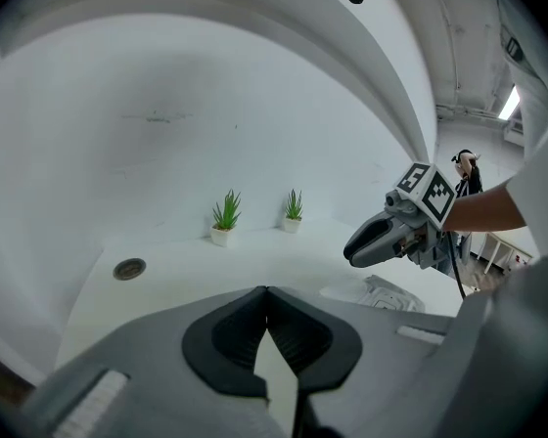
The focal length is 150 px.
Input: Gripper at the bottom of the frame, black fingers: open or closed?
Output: It looks closed, with the fingertips meeting.
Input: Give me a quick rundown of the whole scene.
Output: A white table against a white wall holds two small green plants in white pots, with a dark round fitting on the left and a pale tray-like item on the right. Another grey gripper with black-and-white square markers is being held out over the table from the right. A person stands in the background on the far right.
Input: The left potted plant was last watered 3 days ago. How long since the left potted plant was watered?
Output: It was last watered 3 days ago.
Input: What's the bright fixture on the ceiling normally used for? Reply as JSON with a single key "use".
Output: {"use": "lighting the room"}
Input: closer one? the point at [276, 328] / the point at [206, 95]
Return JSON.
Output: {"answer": "point at [276, 328]"}
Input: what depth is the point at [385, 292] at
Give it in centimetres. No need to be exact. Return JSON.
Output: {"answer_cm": 19}
